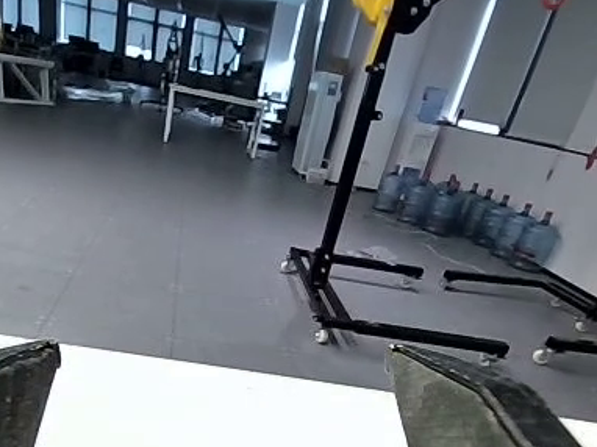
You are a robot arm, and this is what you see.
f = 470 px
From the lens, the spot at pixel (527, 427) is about 0.062 m away.
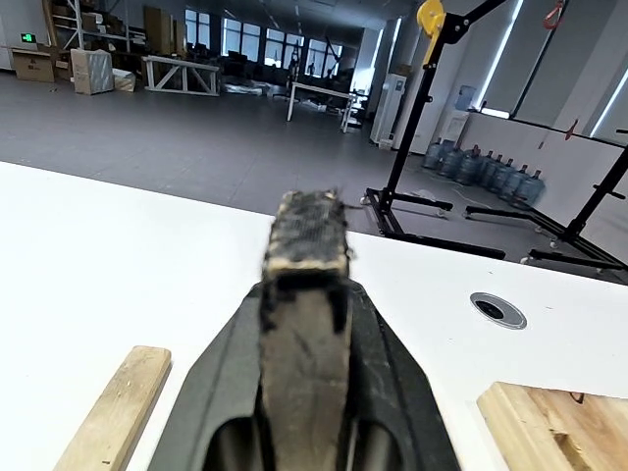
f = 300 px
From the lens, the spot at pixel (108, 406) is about 0.159 m away.
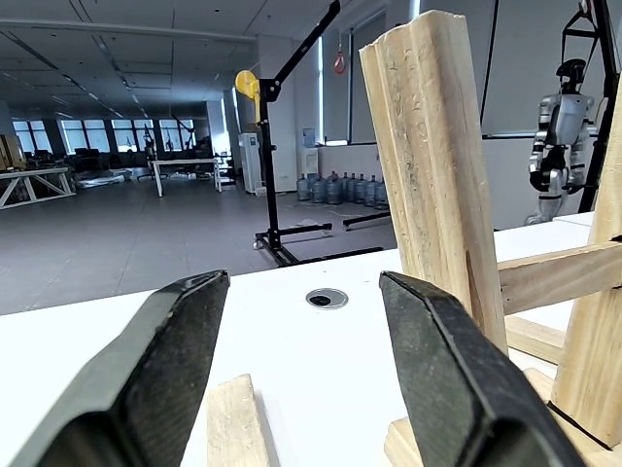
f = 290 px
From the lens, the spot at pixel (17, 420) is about 0.229 m away.
